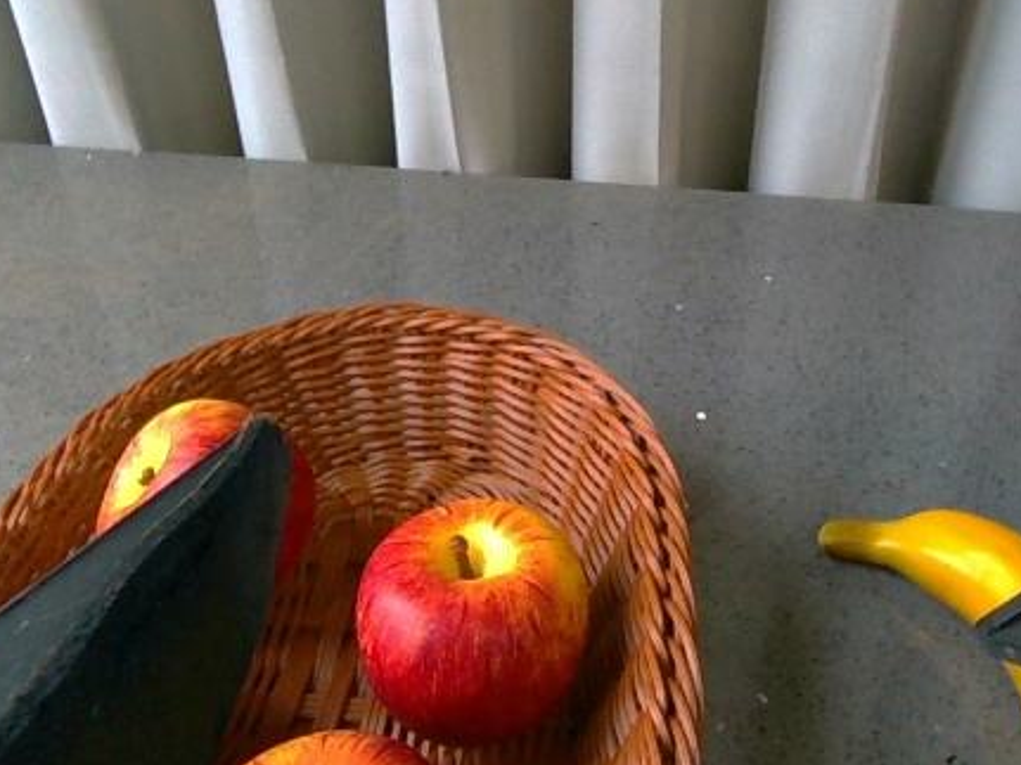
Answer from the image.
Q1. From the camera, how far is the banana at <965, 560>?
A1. 366 millimeters

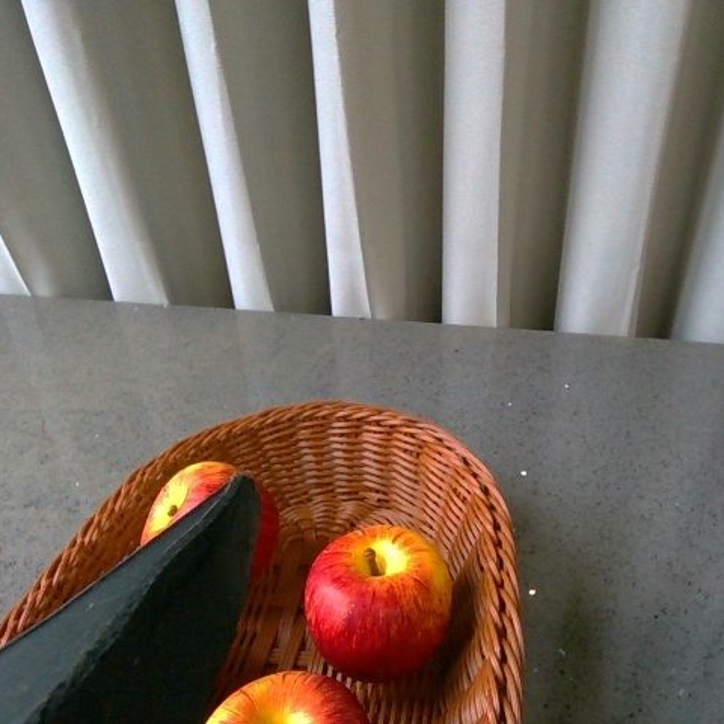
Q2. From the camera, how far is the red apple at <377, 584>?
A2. 280 millimeters

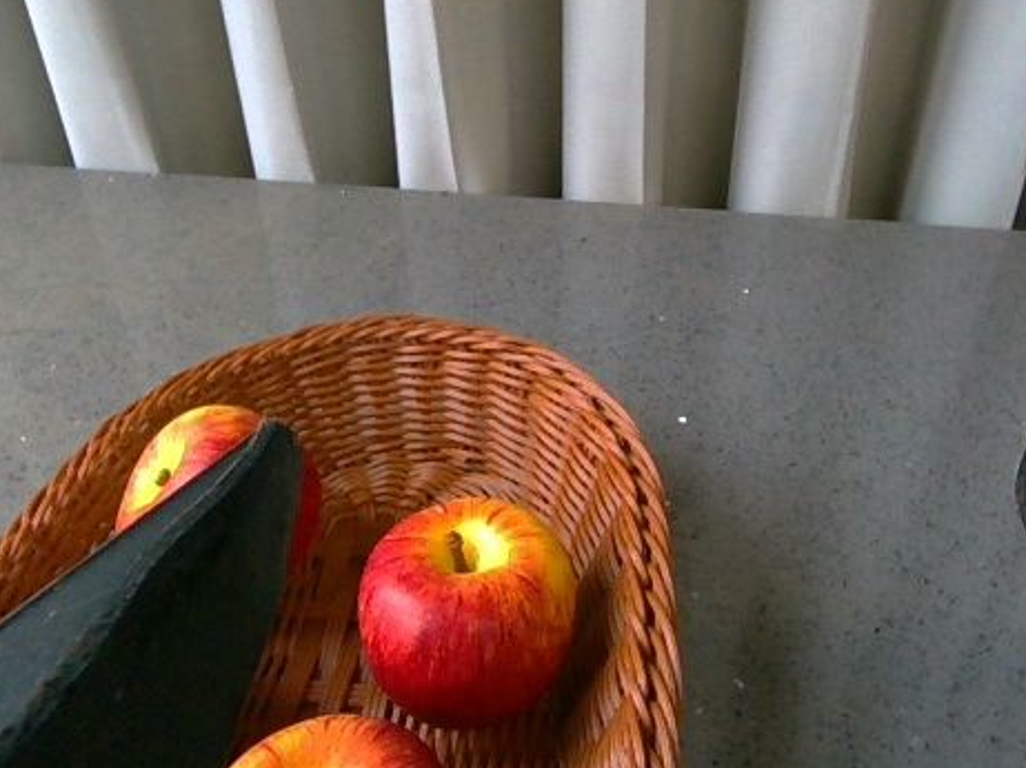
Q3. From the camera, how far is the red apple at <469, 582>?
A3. 279 millimeters

